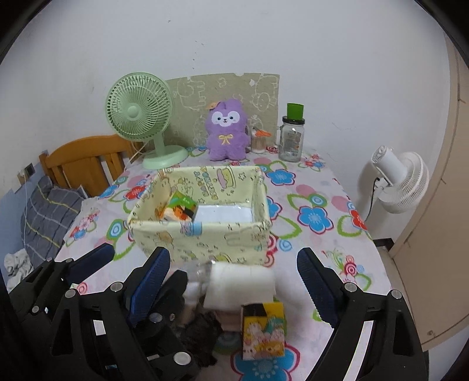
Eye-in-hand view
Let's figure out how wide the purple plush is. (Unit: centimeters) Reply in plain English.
From the image, the width of the purple plush is estimated at 12.9 centimeters.

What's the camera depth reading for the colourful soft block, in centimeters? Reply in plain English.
The colourful soft block lies at roughly 32.4 centimeters from the camera.

